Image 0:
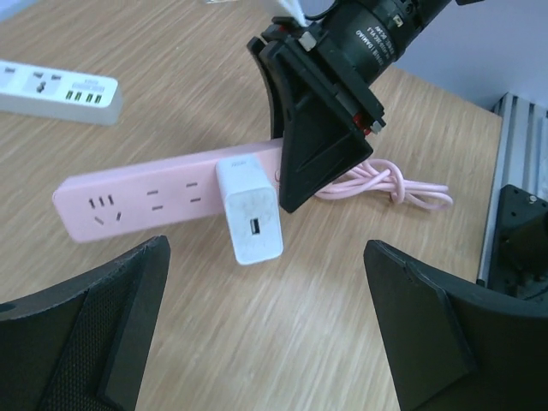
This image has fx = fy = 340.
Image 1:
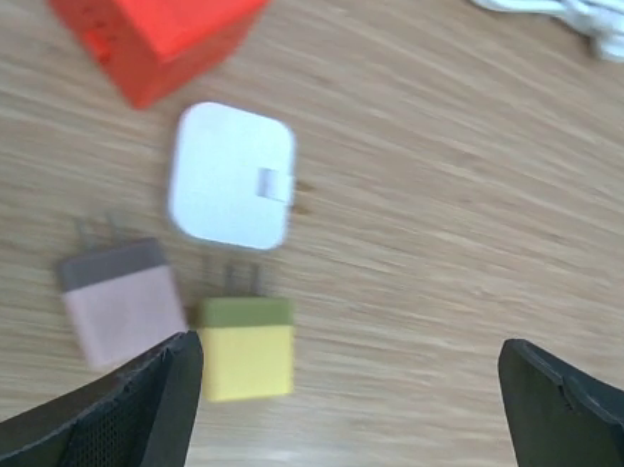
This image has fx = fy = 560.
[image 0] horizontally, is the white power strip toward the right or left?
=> left
